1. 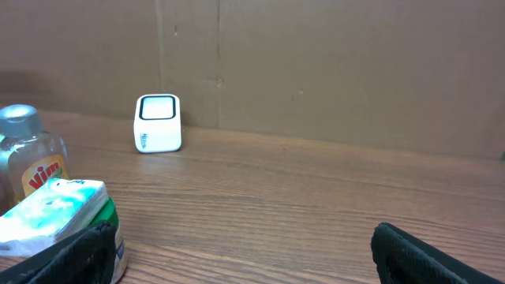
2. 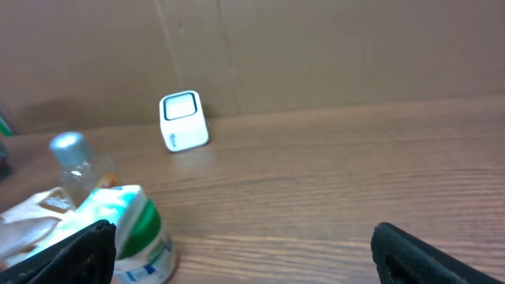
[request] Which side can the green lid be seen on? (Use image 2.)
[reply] left
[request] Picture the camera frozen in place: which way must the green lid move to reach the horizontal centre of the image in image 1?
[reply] right
